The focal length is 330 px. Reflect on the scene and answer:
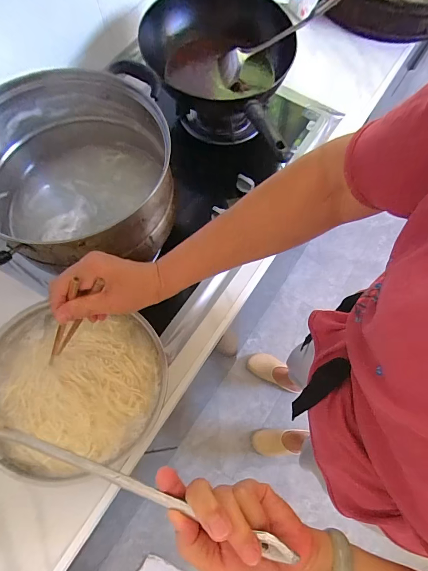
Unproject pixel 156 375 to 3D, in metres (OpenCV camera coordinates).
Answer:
(-0.091, 0.155, 0.531)

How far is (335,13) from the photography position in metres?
0.883

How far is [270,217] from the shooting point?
37.9 cm

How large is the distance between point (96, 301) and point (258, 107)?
0.529 m

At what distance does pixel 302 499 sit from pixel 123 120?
125.7 cm

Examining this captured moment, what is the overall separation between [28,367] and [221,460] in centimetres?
87.2

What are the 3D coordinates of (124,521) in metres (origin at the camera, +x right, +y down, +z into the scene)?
(-0.313, 0.840, 1.067)

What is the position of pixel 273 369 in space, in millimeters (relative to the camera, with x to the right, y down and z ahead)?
(238, 349, 1248)

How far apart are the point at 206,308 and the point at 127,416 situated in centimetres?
25.2

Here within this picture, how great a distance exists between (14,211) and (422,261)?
680 mm

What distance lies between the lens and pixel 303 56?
34.79 inches

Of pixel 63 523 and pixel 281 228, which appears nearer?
pixel 281 228

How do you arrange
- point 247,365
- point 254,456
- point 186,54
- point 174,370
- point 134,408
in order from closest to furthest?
point 134,408 → point 174,370 → point 186,54 → point 254,456 → point 247,365

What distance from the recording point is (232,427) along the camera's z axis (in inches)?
47.25

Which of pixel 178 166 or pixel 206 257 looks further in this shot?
pixel 178 166

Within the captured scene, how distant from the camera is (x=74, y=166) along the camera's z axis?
0.696 meters

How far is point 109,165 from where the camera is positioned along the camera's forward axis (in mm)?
711

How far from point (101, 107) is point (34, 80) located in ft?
0.322

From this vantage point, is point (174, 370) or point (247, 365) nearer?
point (174, 370)

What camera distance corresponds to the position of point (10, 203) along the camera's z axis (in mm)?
658

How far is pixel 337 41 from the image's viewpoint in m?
0.913

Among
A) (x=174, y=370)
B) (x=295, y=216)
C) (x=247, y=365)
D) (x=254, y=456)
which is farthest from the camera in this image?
(x=247, y=365)

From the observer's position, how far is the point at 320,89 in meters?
0.879
